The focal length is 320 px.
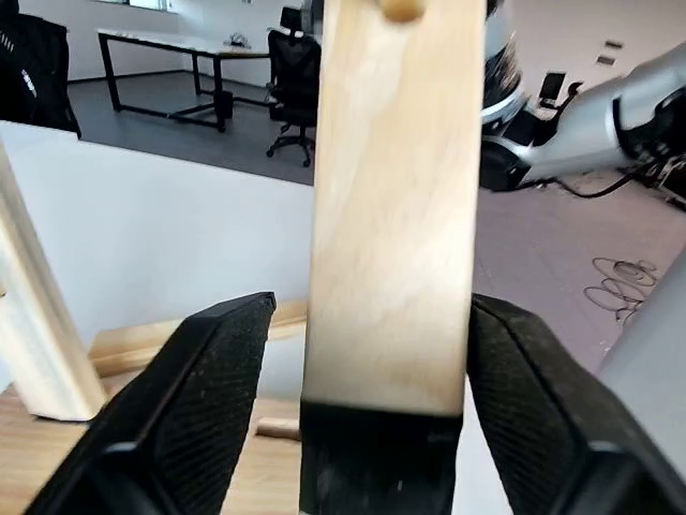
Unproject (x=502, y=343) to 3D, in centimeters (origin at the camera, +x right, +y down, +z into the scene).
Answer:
(3.2, 1.4, 7.0)

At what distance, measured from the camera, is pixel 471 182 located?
83 millimetres

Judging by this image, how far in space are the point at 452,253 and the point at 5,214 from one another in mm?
192

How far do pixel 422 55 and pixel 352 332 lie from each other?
7.1 cm

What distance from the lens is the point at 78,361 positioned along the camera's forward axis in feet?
0.619

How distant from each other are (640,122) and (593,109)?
4.1cm

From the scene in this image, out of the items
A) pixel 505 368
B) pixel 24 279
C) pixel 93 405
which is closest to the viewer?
pixel 505 368

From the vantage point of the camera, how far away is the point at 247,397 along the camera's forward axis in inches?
3.30

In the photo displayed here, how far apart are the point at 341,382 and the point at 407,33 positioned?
88mm

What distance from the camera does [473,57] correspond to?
0.082 metres

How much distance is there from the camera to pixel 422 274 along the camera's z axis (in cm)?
8.3

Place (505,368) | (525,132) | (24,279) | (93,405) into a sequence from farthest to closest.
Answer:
1. (525,132)
2. (93,405)
3. (24,279)
4. (505,368)

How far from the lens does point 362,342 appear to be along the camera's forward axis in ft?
0.259

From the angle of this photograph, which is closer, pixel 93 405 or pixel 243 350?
pixel 243 350

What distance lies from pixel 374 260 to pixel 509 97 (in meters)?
0.316

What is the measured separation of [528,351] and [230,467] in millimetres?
70

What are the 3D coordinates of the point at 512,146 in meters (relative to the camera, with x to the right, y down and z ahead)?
(0.168, -0.139, 0.344)

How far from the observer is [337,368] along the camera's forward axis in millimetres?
79

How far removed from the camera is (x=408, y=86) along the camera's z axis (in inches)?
3.25

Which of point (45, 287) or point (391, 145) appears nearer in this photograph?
point (391, 145)

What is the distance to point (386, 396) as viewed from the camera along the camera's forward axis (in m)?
0.079

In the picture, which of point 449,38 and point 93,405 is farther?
point 93,405

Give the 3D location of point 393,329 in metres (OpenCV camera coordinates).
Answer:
(0.010, 0.012, 0.078)
